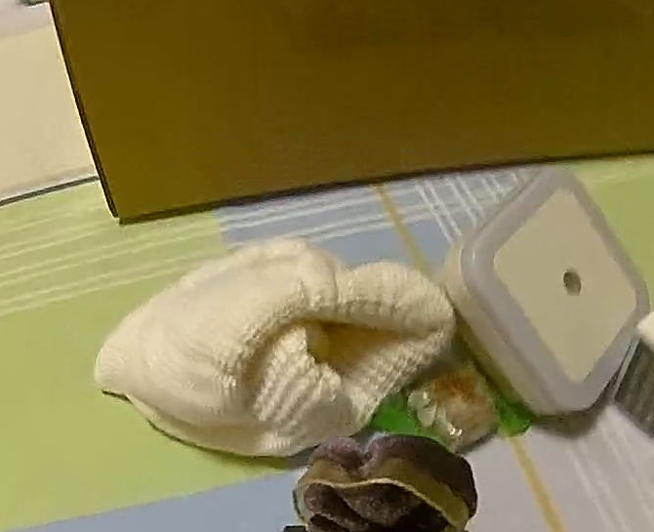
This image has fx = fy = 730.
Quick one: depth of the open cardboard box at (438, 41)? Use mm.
262

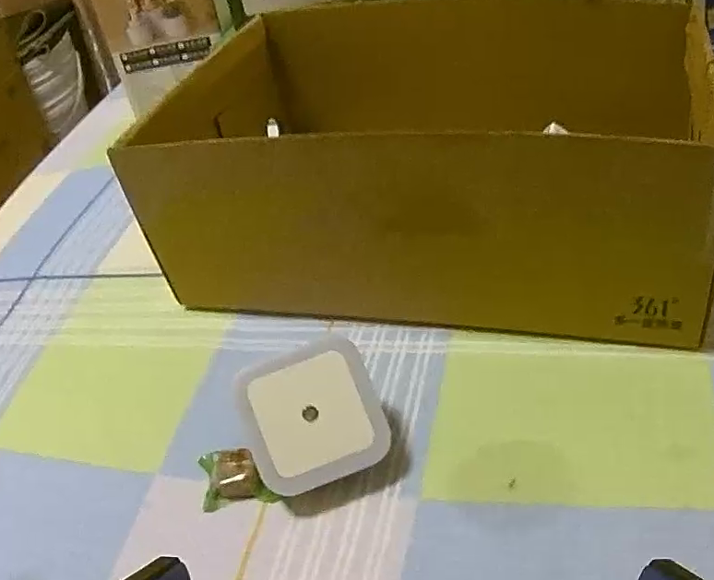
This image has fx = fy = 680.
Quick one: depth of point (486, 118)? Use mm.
525

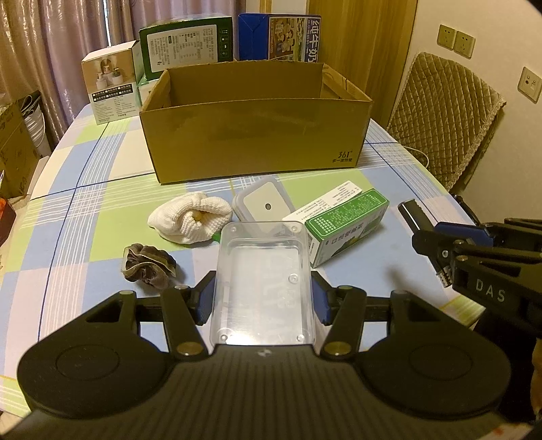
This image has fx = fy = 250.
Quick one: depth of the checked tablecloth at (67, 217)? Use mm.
317

